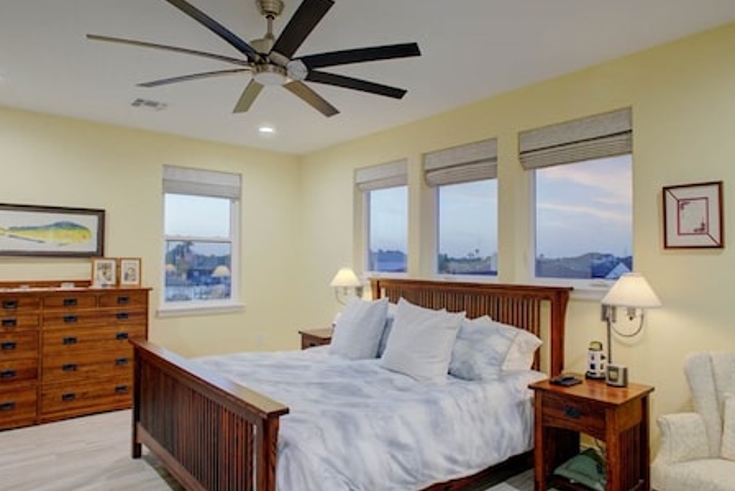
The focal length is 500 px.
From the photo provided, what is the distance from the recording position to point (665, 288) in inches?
111

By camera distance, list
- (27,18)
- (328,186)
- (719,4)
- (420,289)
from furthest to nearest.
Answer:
(328,186)
(420,289)
(27,18)
(719,4)

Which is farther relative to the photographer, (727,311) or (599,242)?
(599,242)

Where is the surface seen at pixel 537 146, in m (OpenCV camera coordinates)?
(1.24, -0.71, 3.53)

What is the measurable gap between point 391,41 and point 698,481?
9.06 ft

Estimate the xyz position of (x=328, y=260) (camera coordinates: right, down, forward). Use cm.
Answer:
(-42, 17, 565)

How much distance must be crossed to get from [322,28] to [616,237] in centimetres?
227

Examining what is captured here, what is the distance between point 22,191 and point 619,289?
4.87 m

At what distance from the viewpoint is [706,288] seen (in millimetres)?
2655

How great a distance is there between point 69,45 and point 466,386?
10.3 feet

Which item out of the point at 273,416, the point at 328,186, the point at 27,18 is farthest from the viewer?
the point at 328,186

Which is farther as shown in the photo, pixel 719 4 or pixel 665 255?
pixel 665 255

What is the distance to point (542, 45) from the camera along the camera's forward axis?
9.64ft

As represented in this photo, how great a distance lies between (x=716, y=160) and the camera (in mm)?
2632

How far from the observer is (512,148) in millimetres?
3703

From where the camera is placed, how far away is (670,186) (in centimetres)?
282

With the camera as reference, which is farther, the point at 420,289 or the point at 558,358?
the point at 420,289

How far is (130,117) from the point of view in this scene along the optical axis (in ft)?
15.5

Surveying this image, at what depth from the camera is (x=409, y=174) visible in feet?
15.2

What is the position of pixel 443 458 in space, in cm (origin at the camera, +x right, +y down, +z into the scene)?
(40, 111, 255)

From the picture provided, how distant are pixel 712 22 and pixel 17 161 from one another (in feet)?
17.4

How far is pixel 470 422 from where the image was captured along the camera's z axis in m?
2.71

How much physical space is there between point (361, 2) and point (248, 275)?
12.6 feet
